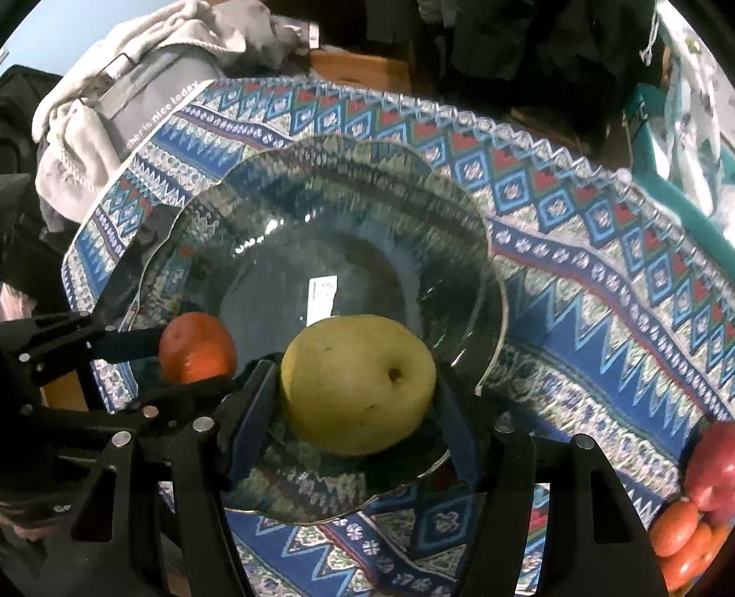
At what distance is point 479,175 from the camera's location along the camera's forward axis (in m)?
0.198

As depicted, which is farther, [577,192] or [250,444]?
[577,192]

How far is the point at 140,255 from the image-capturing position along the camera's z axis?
24.4cm

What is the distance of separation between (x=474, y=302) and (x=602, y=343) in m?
0.091

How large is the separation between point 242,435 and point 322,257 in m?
0.149

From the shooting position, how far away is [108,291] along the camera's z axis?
0.763 feet

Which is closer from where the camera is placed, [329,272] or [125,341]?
[125,341]

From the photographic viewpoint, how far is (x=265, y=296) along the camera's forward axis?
208 mm

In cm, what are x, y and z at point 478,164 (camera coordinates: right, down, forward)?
(8.6, -10.1, 19.8)

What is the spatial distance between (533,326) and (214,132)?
381 mm

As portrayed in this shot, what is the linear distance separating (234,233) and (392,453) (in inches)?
7.98

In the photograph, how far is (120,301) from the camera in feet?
0.735

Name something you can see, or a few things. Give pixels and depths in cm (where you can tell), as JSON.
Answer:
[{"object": "orange tangerine", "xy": [199, 348], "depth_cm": 13.4}, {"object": "clear glass bowl", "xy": [347, 184]}, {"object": "yellow-green pear", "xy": [359, 383], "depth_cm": 9.1}]

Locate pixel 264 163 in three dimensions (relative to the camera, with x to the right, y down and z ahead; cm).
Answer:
(-7.8, -10.4, 20.2)

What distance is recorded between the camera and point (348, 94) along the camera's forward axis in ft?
0.794

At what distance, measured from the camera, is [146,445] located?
0.062 m

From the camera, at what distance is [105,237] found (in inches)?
10.90

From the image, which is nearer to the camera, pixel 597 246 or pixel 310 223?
pixel 597 246
